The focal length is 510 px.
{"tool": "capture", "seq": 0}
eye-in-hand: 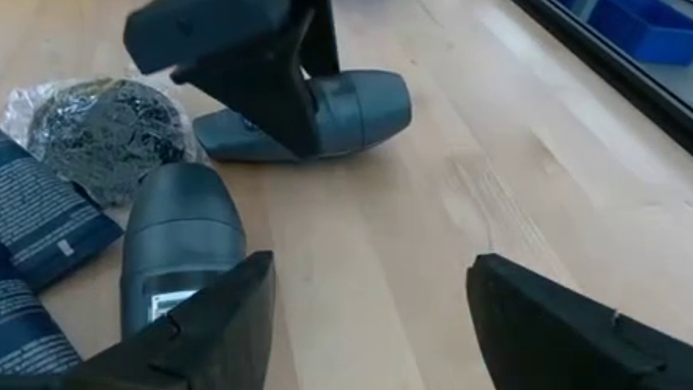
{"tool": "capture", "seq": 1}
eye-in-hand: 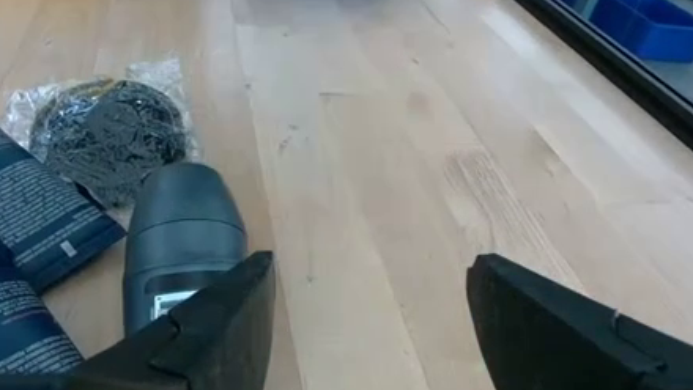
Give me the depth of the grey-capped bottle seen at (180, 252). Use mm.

169 millimetres

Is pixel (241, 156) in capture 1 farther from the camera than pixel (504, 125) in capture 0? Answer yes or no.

No

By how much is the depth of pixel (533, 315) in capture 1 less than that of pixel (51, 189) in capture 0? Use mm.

120 millimetres

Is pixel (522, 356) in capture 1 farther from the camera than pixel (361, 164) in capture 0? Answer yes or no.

No

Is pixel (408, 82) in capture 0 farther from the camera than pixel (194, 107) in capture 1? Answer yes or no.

Yes

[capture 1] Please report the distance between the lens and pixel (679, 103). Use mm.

384 millimetres

